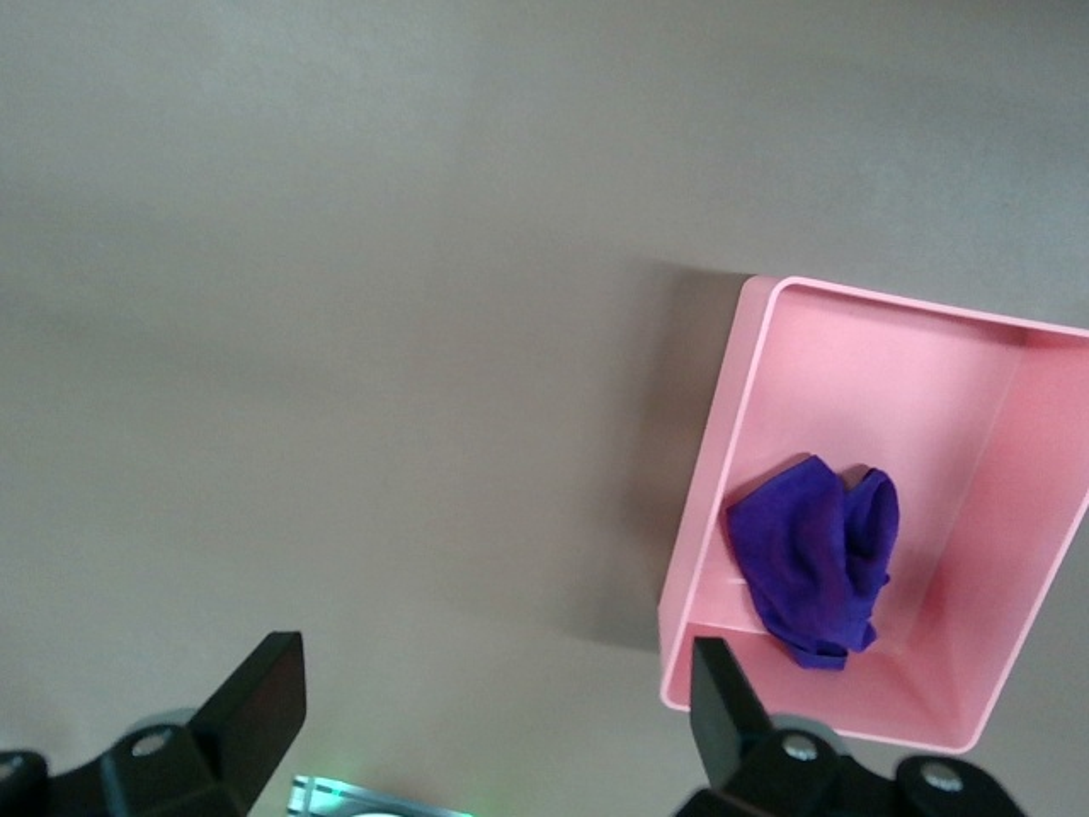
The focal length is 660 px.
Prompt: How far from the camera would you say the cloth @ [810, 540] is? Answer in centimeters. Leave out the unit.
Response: 50.3

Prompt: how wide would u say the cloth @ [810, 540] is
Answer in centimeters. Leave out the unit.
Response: 12.0

